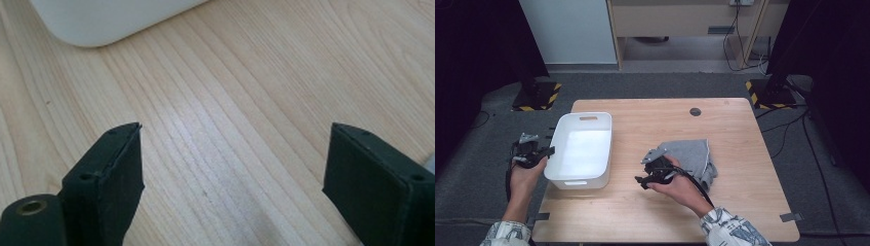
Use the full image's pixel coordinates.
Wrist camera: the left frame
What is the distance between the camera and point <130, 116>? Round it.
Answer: 0.18 metres
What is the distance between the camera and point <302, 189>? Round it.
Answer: 0.16 metres
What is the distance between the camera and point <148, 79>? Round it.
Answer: 0.19 metres
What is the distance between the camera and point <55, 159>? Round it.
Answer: 0.16 metres
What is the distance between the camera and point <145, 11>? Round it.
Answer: 0.19 metres
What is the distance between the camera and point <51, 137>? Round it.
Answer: 0.17 metres
